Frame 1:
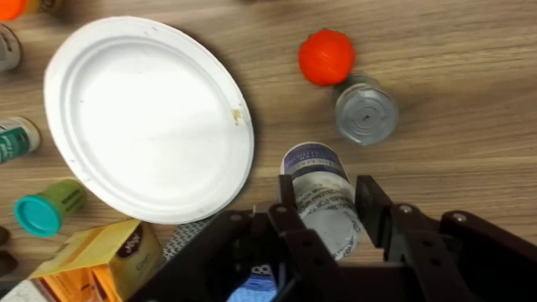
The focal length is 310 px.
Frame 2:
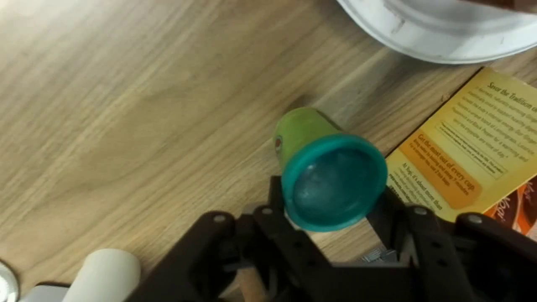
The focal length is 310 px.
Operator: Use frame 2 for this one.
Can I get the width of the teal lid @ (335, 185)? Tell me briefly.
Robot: Approximately 4.9 cm.
